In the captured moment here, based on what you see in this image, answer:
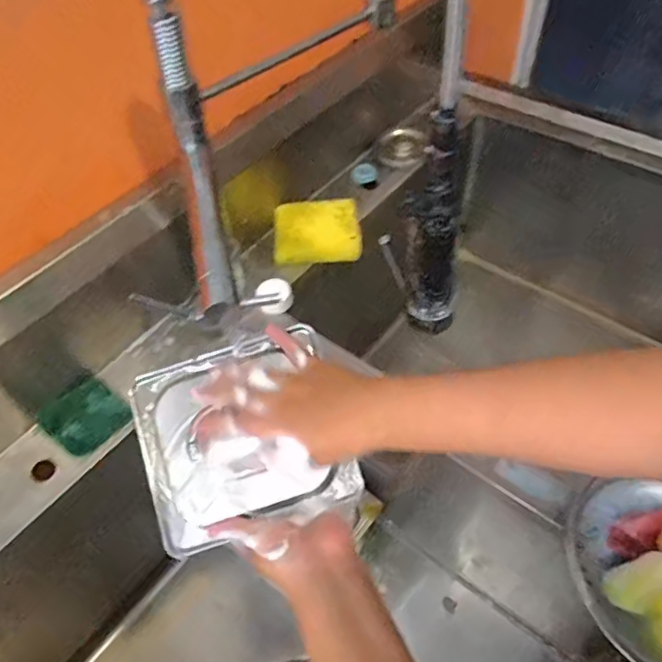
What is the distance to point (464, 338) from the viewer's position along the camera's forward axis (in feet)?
3.704

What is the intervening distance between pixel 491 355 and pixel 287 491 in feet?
2.453

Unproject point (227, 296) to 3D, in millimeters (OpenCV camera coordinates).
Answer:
(-72, -24, 383)

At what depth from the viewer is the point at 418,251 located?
111.1 cm

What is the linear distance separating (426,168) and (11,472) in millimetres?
794

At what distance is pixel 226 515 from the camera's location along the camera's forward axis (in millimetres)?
471

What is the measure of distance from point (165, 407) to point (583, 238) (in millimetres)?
742

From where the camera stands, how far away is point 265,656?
706 mm

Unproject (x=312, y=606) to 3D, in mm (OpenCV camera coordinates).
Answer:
(-13, 187, 375)

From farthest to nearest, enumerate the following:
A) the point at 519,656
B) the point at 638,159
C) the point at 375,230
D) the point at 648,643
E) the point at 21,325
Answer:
the point at 375,230
the point at 638,159
the point at 519,656
the point at 21,325
the point at 648,643

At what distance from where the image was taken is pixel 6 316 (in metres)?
0.572

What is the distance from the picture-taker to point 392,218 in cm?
110.0

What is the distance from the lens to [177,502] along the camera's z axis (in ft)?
1.558

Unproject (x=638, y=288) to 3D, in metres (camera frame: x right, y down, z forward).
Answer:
(0.508, -0.071, 0.913)

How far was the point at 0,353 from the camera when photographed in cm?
57.1

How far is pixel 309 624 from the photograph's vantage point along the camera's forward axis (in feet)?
1.208

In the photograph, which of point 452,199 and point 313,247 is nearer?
point 313,247

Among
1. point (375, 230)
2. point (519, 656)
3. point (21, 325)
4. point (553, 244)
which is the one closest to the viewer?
point (21, 325)

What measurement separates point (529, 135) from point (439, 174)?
0.178 meters

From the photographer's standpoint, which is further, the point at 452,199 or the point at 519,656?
the point at 452,199

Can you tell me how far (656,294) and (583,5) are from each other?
0.879 metres

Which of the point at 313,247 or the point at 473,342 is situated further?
the point at 473,342

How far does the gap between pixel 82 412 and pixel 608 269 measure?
826 mm
